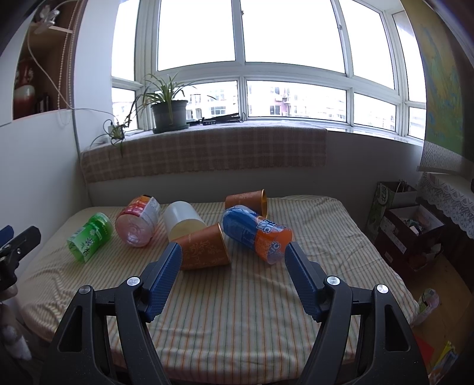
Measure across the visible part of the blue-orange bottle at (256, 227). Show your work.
Real size: about 5.5 cm
Opposite edges: (247, 247), (262, 217)
Apparent size = sqrt((262 - 247)^2 + (247 - 217)^2) = 34 px
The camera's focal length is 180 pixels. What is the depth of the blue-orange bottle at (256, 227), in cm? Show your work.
Depth = focal length * real size / apparent size = 180 * 5.5 / 34 = 29.1 cm
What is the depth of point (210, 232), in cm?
26.7
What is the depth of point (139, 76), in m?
0.982
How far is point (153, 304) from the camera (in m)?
0.066
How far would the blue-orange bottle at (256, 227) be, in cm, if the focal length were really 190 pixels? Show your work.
Depth = focal length * real size / apparent size = 190 * 5.5 / 34 = 30.7 cm
